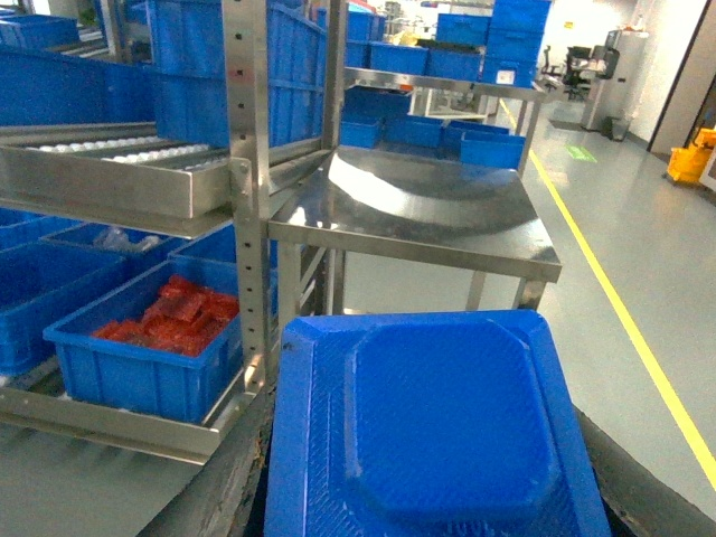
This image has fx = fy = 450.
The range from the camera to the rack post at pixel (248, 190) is 793 mm.
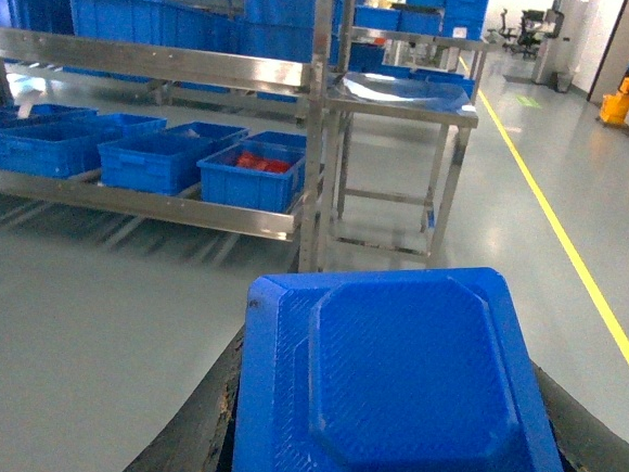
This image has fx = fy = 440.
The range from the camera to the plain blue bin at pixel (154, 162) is 1756 mm.
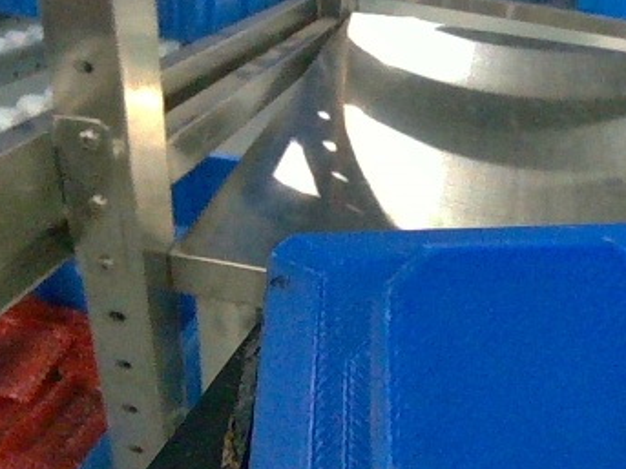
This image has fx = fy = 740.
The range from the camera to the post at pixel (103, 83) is 468 mm.
